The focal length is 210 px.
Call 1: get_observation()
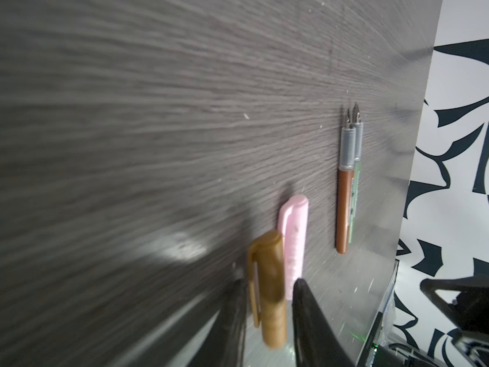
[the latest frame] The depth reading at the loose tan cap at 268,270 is 9.3 centimeters.
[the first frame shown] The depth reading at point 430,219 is 53.4 centimeters.
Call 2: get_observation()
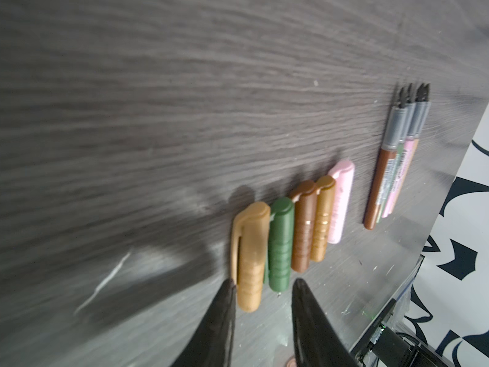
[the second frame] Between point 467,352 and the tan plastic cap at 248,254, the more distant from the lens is point 467,352.
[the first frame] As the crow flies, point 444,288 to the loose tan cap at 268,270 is 25.0 centimeters.
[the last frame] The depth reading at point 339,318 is 27.0 centimeters.
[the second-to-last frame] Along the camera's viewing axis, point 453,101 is 44.2 centimeters out.
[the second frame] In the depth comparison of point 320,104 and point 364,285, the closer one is point 320,104.
